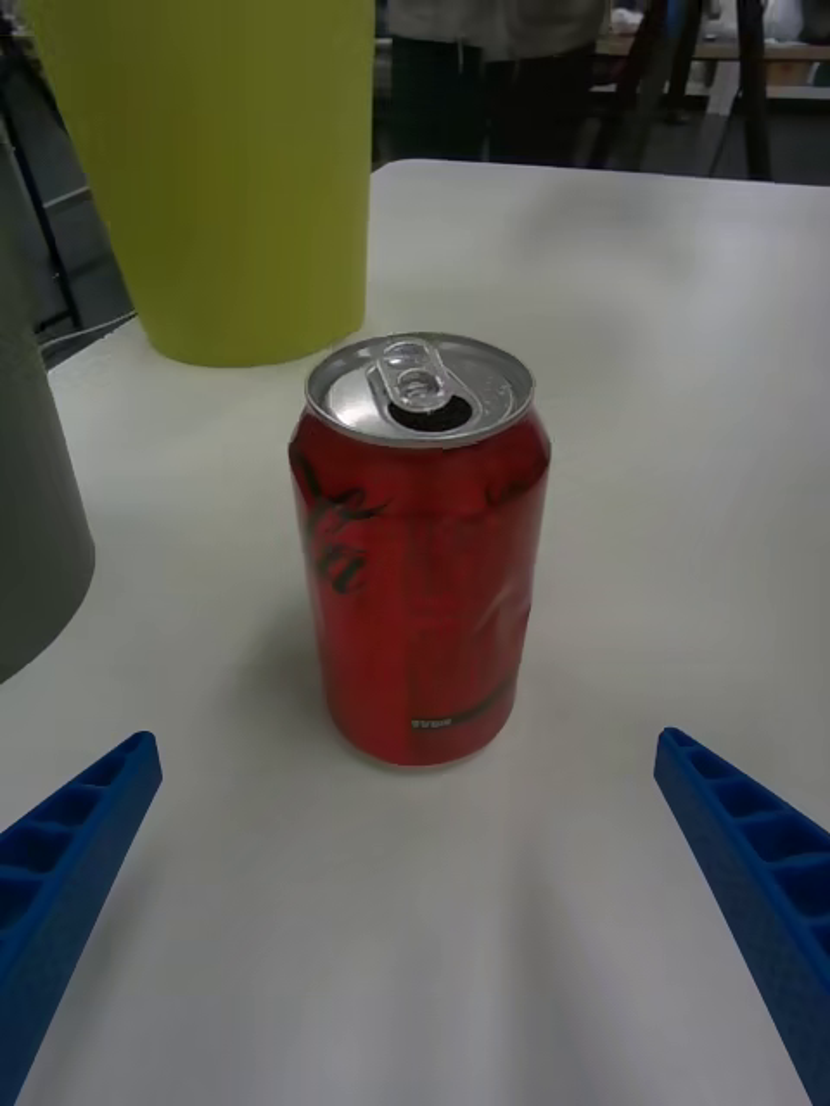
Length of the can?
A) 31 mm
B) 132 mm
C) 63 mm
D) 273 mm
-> B
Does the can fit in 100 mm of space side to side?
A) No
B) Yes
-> B
